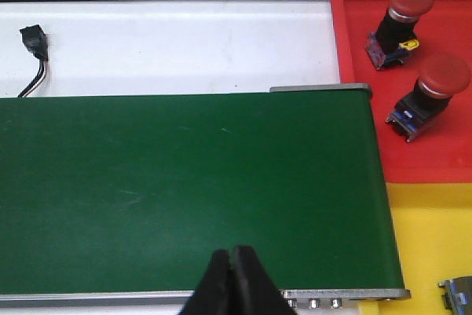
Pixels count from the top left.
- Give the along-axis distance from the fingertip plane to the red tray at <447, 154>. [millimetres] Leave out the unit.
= 240
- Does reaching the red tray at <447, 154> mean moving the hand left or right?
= right
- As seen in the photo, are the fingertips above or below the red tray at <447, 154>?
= below
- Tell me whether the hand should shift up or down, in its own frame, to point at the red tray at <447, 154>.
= down
